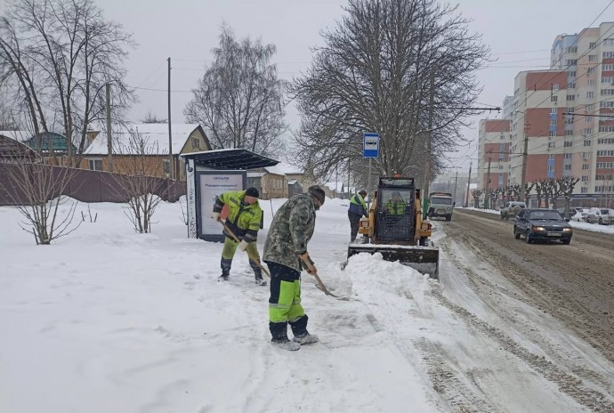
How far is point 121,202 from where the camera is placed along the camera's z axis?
73.9 ft

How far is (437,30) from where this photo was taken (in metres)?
18.2

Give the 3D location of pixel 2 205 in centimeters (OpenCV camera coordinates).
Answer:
(-1245, -5, 1712)

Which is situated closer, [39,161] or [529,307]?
[529,307]

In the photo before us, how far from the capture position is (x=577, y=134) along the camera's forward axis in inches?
2869

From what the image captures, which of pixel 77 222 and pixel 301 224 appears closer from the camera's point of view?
pixel 301 224

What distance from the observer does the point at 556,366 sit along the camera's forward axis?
403 centimetres

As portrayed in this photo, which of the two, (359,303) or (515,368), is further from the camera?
(359,303)

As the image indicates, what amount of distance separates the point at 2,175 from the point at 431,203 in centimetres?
2547

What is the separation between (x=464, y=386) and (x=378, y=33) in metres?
17.5

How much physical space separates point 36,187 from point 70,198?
39.7ft

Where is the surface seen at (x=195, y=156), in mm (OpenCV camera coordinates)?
(-2834, -1276, 10641)

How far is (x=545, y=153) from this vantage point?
7556cm

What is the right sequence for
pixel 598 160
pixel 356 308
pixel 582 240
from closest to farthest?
pixel 356 308, pixel 582 240, pixel 598 160

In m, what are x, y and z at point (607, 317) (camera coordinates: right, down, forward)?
(4.13, 1.52, 5.77)

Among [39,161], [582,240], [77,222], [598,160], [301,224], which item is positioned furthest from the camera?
[598,160]

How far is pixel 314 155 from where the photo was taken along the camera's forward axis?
19578 millimetres

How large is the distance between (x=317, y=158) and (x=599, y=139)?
68.5m

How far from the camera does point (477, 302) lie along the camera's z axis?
6527 millimetres

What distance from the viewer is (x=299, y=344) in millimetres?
4180

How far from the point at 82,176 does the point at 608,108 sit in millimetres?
76787

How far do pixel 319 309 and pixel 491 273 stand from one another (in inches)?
211

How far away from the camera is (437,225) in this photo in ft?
82.6
